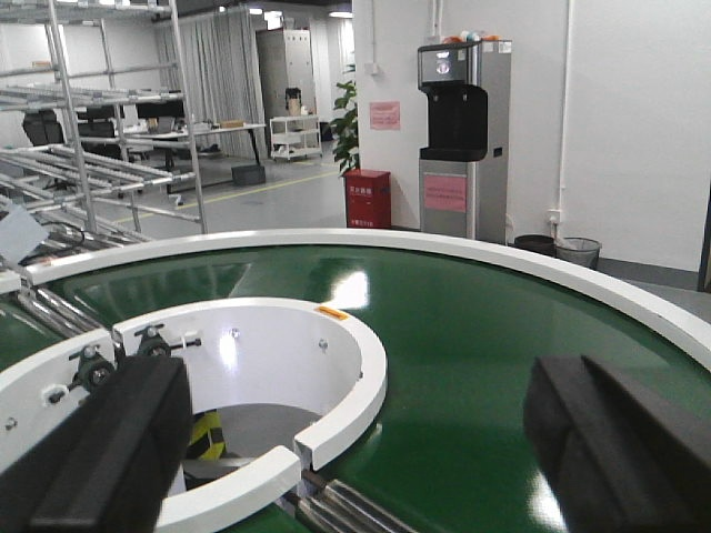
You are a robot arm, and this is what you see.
The camera's distance to point column 457, row 244 comes out to 5 feet.
Taking depth into account, point column 236, row 335 and point column 93, row 451 are 3 feet apart.
Point column 457, row 244 and point column 486, row 57 sit about 6 feet from each other.
